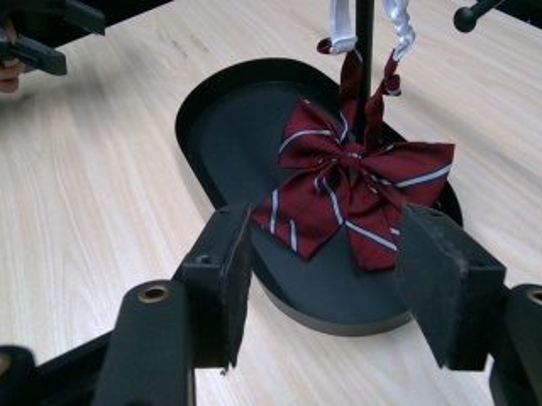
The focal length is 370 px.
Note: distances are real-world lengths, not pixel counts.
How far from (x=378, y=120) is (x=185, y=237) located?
176mm

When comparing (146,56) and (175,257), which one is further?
(146,56)

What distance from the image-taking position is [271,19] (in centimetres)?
48.8

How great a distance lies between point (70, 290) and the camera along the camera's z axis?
295 millimetres

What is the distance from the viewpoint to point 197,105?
15.10 inches

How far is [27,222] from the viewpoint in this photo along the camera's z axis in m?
0.35

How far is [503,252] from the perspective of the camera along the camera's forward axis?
0.824 ft

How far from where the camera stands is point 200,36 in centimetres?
49.2

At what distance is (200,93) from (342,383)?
298 millimetres

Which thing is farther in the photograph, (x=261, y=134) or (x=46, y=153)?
(x=46, y=153)

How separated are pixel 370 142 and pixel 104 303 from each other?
0.23m

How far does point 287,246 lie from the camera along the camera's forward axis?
11.06 inches

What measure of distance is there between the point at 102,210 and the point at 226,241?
29.5cm

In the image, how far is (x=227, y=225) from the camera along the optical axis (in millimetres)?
89

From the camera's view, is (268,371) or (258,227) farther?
(258,227)

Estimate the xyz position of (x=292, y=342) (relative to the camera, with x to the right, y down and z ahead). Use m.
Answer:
(0.014, 0.092, 0.242)

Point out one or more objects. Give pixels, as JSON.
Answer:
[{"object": "dark red striped bow tie", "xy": [349, 197]}]

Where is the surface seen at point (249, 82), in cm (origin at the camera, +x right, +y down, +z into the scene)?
(-2.3, -13.2, 40.3)
